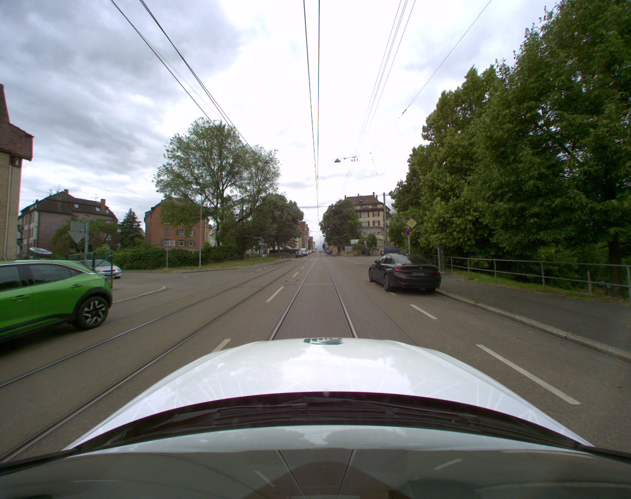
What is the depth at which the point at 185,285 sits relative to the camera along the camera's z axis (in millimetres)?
11543

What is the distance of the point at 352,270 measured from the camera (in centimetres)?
1865

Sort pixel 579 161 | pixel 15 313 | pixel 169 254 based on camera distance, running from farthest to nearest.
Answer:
pixel 169 254 → pixel 579 161 → pixel 15 313

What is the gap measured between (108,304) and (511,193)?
1073cm

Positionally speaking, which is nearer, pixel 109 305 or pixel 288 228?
pixel 109 305

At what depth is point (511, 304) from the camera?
612 cm

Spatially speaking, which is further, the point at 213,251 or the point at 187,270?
the point at 213,251

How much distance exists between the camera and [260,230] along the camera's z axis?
120 feet

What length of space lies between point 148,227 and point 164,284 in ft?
247

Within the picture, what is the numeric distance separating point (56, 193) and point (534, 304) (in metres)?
79.5

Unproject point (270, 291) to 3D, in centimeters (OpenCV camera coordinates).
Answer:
(-186, 162, 896)

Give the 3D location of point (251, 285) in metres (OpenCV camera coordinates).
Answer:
(-3.18, 1.71, 10.93)

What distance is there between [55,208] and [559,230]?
76.8 m

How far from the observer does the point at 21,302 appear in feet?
12.7

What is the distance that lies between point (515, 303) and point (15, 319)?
402 inches

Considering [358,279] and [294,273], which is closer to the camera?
[358,279]

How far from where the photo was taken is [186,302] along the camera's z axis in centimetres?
749

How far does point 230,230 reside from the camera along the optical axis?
108ft

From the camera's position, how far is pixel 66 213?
168 ft

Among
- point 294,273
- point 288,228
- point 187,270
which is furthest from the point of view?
point 288,228

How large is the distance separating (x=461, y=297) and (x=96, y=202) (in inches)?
3092

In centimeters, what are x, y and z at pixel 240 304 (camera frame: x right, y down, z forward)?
(-233, 164, 692)

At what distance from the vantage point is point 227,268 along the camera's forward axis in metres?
23.0
